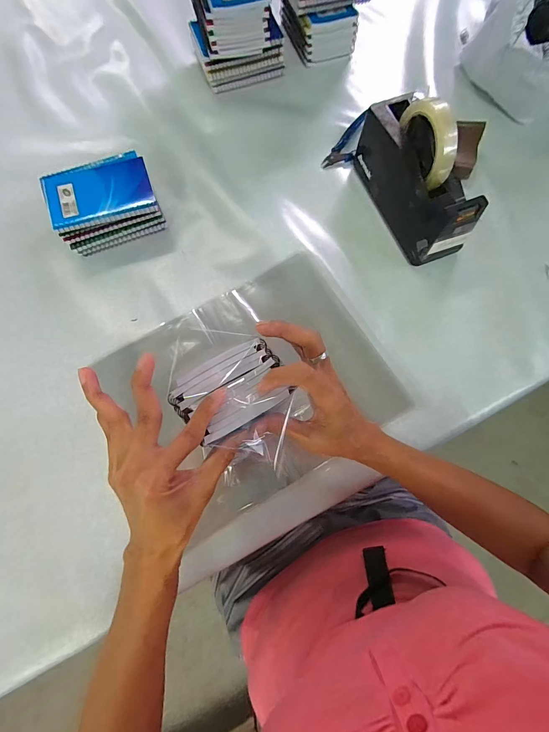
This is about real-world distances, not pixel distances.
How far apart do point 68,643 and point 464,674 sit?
0.374 metres

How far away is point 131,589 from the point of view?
0.258 m

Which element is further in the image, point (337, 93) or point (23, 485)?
point (337, 93)

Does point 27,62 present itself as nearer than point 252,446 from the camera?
No

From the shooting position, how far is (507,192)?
0.509 metres

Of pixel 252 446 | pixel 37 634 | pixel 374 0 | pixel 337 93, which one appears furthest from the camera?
pixel 374 0

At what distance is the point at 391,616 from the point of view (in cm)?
27.8

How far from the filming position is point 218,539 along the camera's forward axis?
364mm

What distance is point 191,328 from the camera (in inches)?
16.79

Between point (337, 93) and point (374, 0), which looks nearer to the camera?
point (337, 93)

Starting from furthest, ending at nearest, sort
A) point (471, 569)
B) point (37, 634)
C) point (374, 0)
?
1. point (374, 0)
2. point (471, 569)
3. point (37, 634)

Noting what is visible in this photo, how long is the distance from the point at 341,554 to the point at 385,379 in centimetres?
22.9

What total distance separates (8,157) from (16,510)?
0.531 meters

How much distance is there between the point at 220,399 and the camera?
0.264 meters

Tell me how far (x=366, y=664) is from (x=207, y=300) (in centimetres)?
40.3

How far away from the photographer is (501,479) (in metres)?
1.206

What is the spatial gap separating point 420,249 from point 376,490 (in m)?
0.361

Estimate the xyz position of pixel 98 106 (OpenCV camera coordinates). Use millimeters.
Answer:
(-295, -436, 544)

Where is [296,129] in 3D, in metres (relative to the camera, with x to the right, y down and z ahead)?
(0.035, -0.387, 0.530)

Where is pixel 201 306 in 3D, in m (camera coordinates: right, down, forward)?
(-0.099, -0.080, 0.437)

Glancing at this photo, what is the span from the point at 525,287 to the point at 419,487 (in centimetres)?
34.3

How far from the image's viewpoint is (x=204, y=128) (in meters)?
0.525

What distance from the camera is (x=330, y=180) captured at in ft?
1.652
